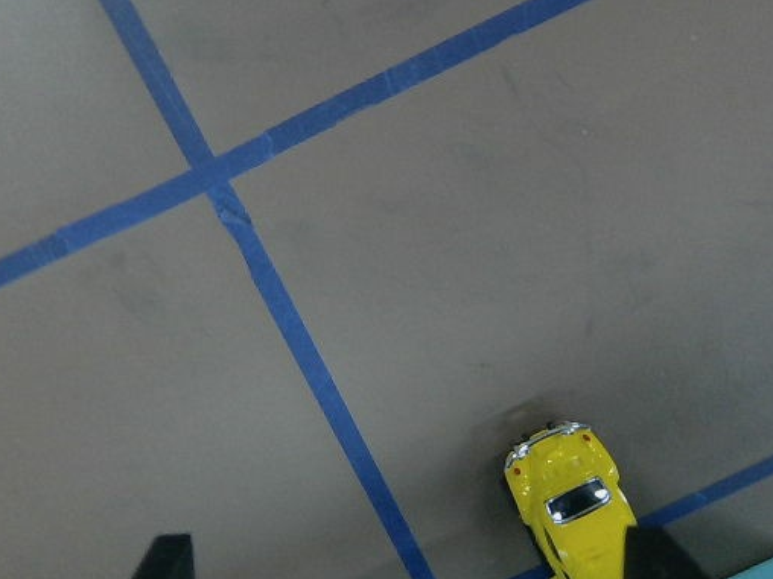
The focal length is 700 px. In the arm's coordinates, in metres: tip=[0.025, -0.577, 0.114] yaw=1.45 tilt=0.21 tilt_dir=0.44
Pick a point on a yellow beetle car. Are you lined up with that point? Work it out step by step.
Yellow beetle car: at (559, 471)
Spot straight below the gripper: (349, 360)
Gap right in the picture ≈ 0.076 m
Gap up in the picture ≈ -0.039 m
Picture right, in the arm's axes = (cos(yaw), sin(yaw)) = (cos(1.45), sin(1.45)) = (0.121, 0.993)
Picture up, in the arm's axes = (-sin(yaw), cos(yaw)) = (-0.993, 0.121)
Move = gap right × picture right + gap up × picture up = 0.076 × (0.121, 0.993) + (-0.039) × (-0.993, 0.121) = (0.048, 0.071) m
Goal = tip + move = (0.025, -0.577) + (0.048, 0.071) = (0.073, -0.506) m
Distance to move = √(0.048² + 0.071²) = 0.086 m
Lined up (within 0.02 m)? 0.086 ≥ 0.02, so no
